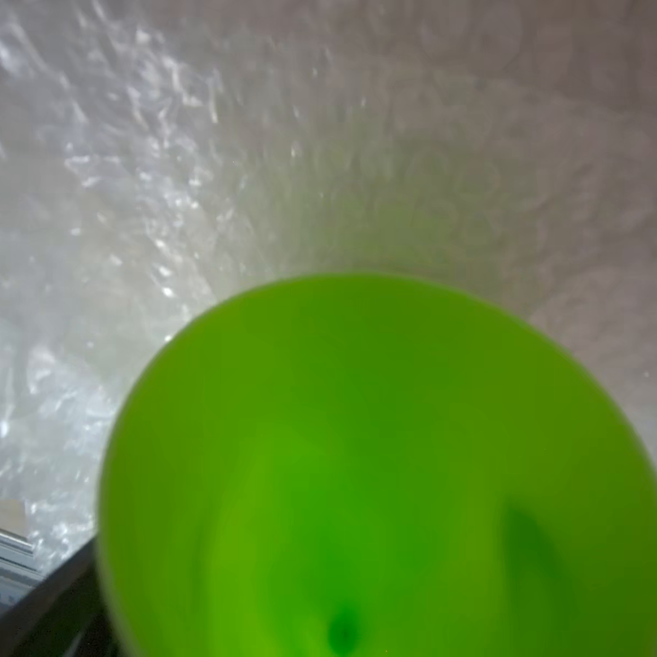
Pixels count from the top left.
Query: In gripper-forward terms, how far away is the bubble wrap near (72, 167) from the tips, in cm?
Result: Looks like 4.1 centimeters.
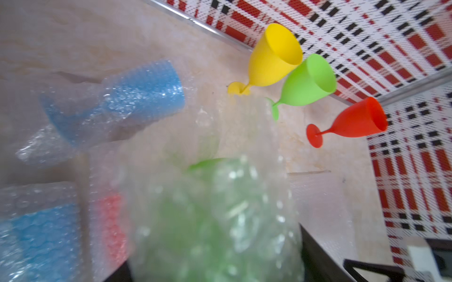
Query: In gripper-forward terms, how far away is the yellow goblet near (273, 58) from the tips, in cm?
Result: Looks like 23.3 centimeters.
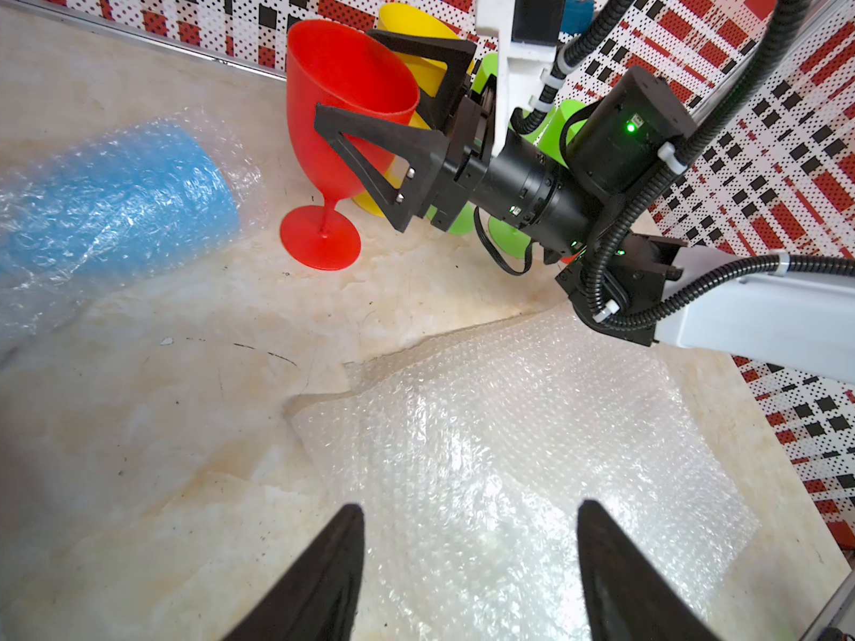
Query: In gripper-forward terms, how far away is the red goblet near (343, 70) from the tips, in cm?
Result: Looks like 25.1 centimeters.
